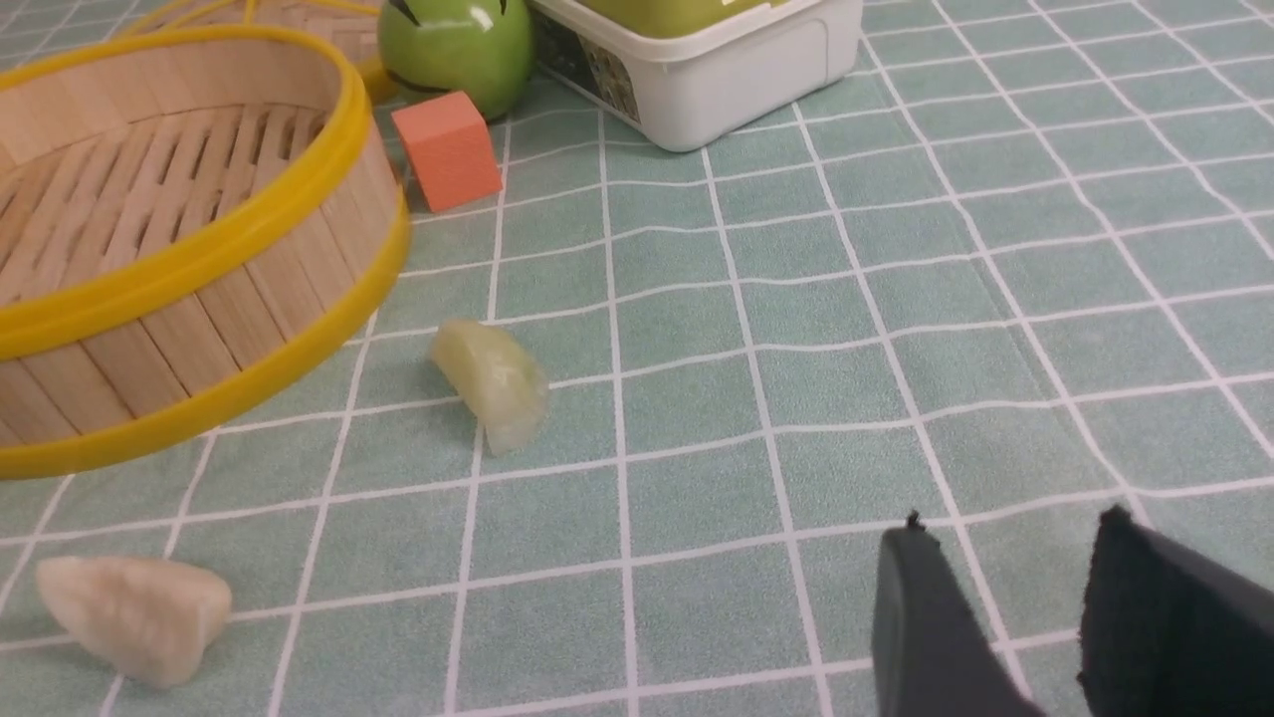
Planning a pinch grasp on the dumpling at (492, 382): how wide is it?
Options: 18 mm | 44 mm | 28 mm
28 mm
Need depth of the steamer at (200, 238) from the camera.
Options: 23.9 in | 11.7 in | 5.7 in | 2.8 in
11.7 in
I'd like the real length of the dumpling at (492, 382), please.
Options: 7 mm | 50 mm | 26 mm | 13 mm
50 mm
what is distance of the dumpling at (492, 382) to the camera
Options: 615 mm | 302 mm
302 mm
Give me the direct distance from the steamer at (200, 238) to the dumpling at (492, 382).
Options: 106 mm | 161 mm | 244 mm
106 mm
